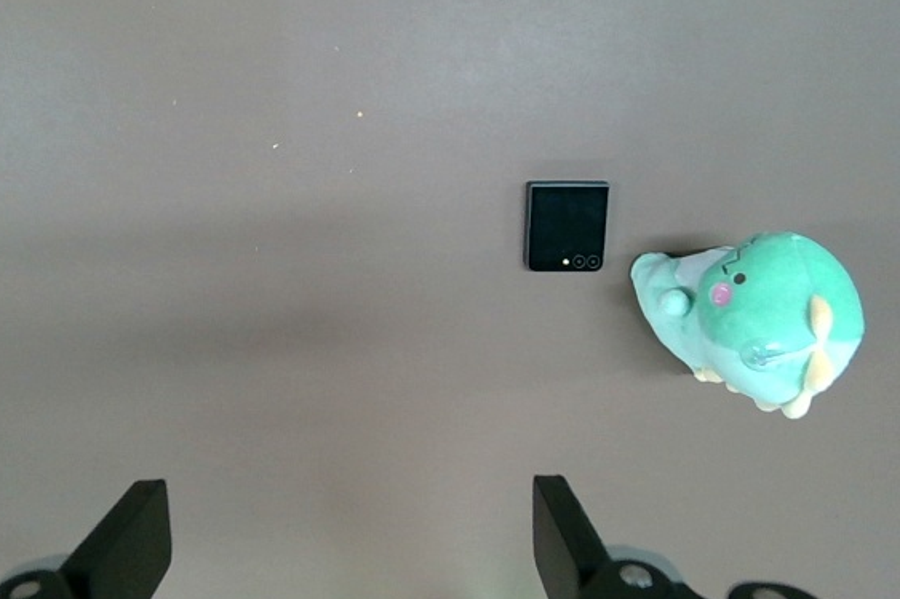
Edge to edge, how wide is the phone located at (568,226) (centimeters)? Around 7.4cm, I'd say.
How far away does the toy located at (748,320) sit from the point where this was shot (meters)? The camera is 0.427m from the toy located at (748,320).
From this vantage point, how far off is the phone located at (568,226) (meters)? 0.573m, roughly.
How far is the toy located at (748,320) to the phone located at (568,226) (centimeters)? Estimated: 18.4cm.
